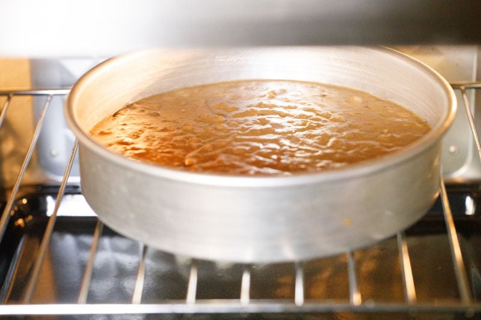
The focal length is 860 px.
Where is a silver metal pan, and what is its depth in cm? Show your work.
Pixel: (261, 200)
Opposite edges: (80, 161), (438, 158)
Apparent size = sqrt((438 - 80)^2 + (161 - 158)^2) = 358 px
Physical size ≈ 20.5 cm
Depth = focal length * physical size / apparent size = 860 * 20.5 / 358 = 49.2 cm
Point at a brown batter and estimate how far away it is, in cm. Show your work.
Pixel: (259, 128)
Opposite edges: (91, 132), (427, 125)
Apparent size = sqrt((427 - 91)^2 + (132 - 125)^2) = 336 px
Physical size ≈ 24.1 cm
Depth = focal length * physical size / apparent size = 860 * 24.1 / 336 = 61.7 cm
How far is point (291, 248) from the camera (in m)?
0.478
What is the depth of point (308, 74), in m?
0.692
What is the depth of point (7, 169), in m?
0.750
